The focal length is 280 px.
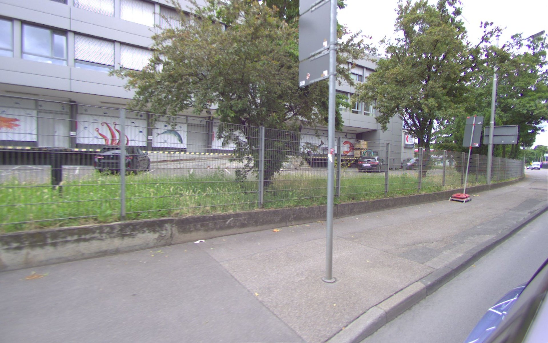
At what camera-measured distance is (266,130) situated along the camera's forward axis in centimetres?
660

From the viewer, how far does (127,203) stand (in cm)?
430

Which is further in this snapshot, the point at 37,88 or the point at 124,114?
the point at 37,88

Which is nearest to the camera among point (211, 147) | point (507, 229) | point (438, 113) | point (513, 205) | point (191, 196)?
point (191, 196)

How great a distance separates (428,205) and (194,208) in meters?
8.18

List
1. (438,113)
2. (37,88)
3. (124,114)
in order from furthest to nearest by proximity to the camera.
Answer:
(37,88), (438,113), (124,114)

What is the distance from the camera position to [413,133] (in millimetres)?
15823

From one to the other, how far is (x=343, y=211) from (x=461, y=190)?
889cm

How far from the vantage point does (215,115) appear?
213 inches

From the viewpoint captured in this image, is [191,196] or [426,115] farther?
[426,115]

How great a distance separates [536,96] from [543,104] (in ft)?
6.60

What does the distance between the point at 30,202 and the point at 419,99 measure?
43.9 feet

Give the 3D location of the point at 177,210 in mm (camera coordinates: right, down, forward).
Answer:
(-1598, 696, 4858)

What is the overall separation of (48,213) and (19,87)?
59.0 ft

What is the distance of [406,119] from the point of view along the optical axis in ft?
50.3

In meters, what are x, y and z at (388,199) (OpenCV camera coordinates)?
(3.55, 0.91, 8.51)

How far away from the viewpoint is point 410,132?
50.6 ft

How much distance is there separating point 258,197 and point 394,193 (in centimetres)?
528

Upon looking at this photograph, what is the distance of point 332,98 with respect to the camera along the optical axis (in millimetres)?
3391

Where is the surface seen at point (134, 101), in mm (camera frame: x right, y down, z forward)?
(-3219, -1504, 6684)

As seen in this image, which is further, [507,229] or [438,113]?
[438,113]

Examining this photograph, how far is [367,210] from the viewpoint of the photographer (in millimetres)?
7804

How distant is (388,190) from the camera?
883cm
